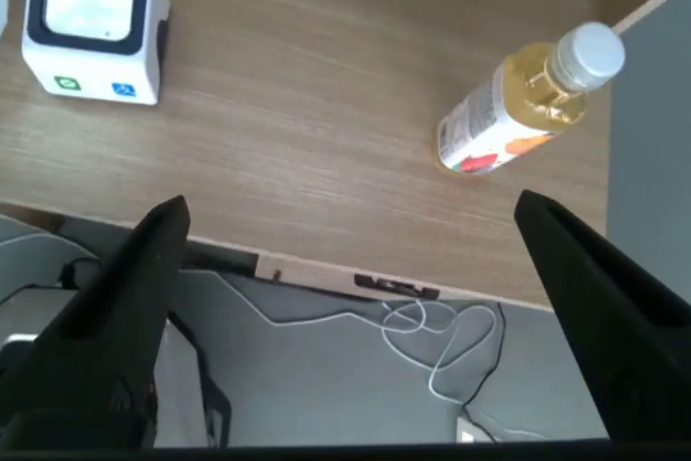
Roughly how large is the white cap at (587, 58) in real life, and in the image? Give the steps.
True size ~ 4.0 cm
Edge pixels: (569, 34), (606, 83)
Size in pixels = sqrt((606 - 569)**2 + (83 - 34)**2) = 61 px
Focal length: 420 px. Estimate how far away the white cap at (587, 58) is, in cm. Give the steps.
Depth = focal length * true size / size in pixels = 420 * 4.0 / 61 = 27.5 cm
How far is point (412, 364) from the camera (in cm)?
115.3
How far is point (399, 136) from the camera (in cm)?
42.8
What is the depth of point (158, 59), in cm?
38.6
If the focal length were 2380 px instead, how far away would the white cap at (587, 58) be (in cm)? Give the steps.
Depth = focal length * true size / size in pixels = 2380 * 4.0 / 61 = 156.1 cm
